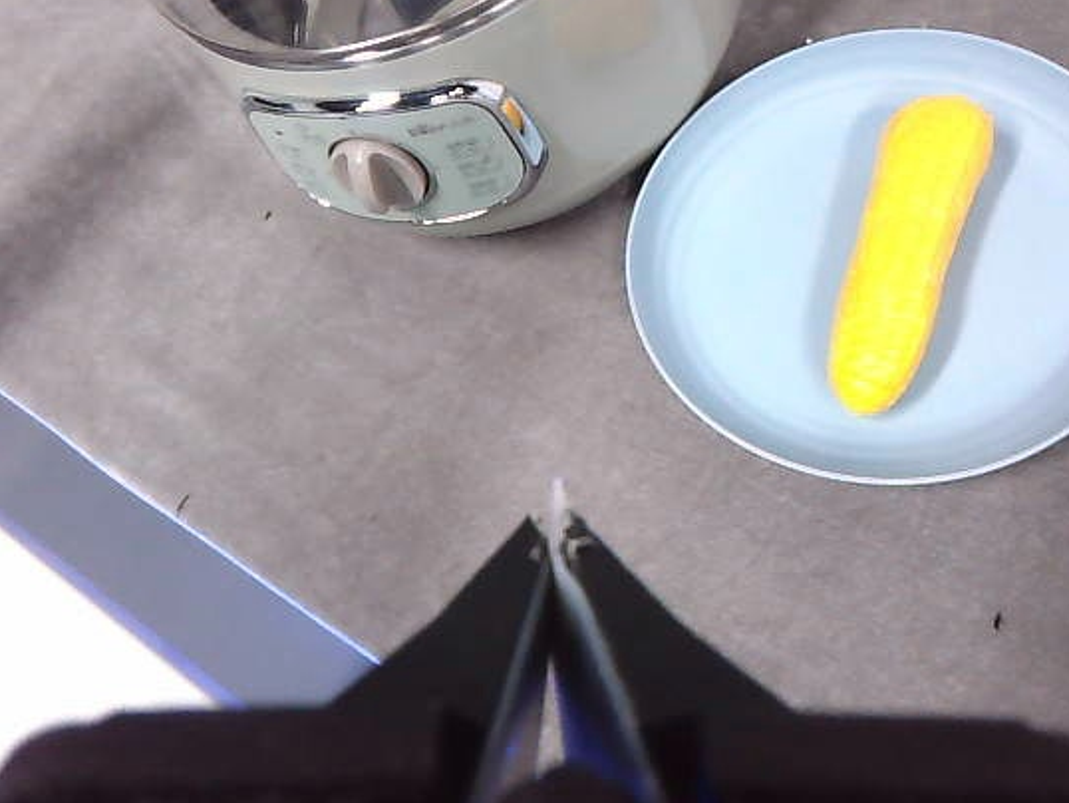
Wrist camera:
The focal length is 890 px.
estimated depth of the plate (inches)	15.1
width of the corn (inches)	1.3
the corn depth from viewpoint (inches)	13.0
